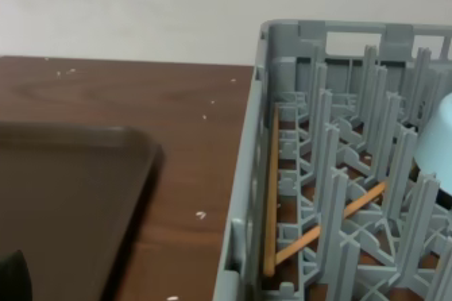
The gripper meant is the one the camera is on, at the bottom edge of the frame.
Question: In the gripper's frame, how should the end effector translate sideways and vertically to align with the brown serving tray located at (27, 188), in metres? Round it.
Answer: Left by 0.20 metres, down by 0.13 metres.

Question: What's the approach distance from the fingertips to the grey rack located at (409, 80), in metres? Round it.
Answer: 0.40 metres.

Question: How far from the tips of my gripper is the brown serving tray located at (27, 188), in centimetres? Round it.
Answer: 35 centimetres.

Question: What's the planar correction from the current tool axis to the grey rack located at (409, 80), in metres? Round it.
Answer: Right by 0.17 metres, down by 0.09 metres.

